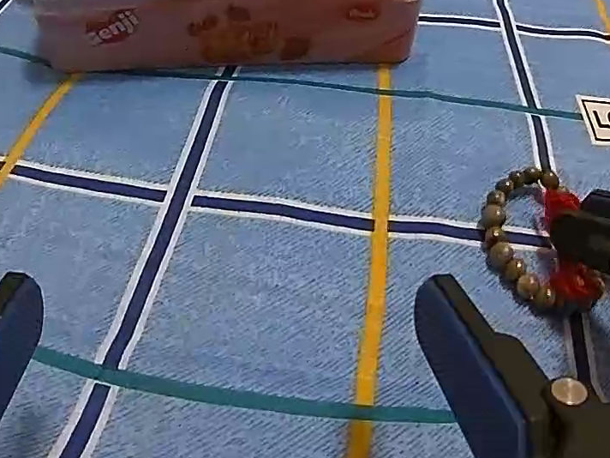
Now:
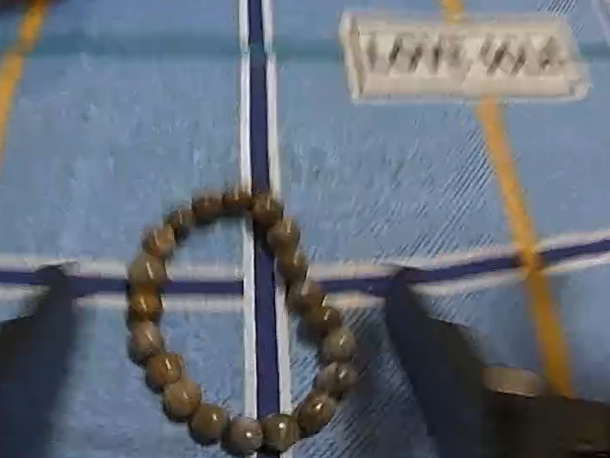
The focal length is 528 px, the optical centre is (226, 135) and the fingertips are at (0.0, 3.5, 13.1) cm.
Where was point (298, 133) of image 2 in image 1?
[565, 159]
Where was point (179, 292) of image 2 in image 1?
[515, 239]
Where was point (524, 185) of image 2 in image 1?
out of view
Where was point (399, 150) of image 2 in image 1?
out of view
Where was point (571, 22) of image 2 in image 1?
out of view
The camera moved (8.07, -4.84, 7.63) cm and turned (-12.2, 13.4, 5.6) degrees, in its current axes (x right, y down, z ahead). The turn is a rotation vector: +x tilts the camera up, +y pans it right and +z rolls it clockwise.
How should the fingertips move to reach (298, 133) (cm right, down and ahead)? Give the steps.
Same point in image 1: (565, 159)
Lens distortion: too large to triangulate
Depth ≈ 15.5 cm
Right of the camera = (x - centre x) × depth / focal length = (298 - 226) × 15.5 / 528 = 2.1 cm
Down from the camera = (y - centre y) × depth / focal length = (133 - 135) × 15.5 / 528 = -0.1 cm
From the fingertips = (right, down, depth) - fingertips = (2.1, -0.1, 15.5) - (0.0, 3.5, 13.1) = (2.1, -3.6, 2.4) cm
Is that point where the fingertips would close? no
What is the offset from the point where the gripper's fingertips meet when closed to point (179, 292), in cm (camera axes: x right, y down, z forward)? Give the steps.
Same point in image 1: (515, 239)
Lens distortion: too large to triangulate
Depth ≈ 12.6 cm
Right of the camera ≈ -1.2 cm
Down from the camera ≈ 3.9 cm
From the fingertips = (right, down, depth) - fingertips = (-1.2, 3.9, 12.6) - (0.0, 3.5, 13.1) = (-1.2, 0.4, -0.5) cm
Is that point where the fingertips would close? yes
